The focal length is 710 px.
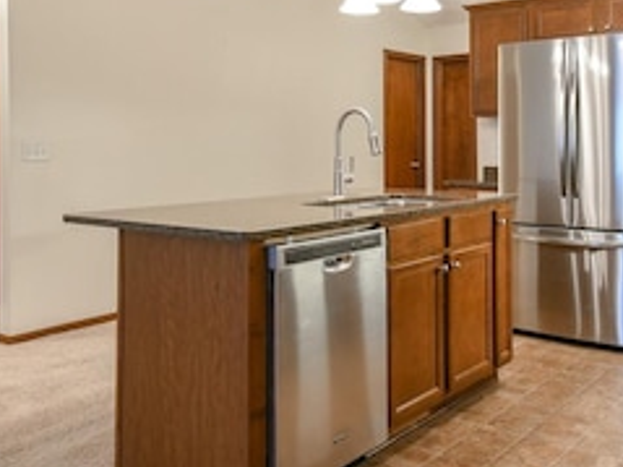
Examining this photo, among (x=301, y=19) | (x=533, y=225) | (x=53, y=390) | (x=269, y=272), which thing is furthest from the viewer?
(x=301, y=19)

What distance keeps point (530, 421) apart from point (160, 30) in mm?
3387

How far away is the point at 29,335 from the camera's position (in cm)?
427

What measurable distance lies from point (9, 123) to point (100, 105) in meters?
0.61

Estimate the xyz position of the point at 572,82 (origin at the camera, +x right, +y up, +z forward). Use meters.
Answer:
(1.50, 0.88, 3.92)

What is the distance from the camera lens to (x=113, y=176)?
15.1 feet

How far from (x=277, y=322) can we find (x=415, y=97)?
5589 mm

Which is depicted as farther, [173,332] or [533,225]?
[533,225]

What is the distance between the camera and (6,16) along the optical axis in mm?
3904

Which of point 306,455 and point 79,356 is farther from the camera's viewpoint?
point 79,356

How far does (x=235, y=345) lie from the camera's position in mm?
2093

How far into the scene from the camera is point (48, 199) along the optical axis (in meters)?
4.26

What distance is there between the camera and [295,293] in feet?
7.15

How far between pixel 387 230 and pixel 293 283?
1.74ft

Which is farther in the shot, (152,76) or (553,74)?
(152,76)

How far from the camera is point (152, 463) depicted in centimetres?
241

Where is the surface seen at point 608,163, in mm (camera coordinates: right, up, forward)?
(1663, 407, 3858)

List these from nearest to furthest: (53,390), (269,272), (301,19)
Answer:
1. (269,272)
2. (53,390)
3. (301,19)

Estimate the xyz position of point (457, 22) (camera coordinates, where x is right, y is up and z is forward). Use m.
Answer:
(1.53, 2.23, 7.10)

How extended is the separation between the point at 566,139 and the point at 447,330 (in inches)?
65.1

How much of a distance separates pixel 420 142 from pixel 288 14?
2.43 metres

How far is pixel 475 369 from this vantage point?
3.22 meters

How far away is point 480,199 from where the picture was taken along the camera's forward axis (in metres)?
3.18
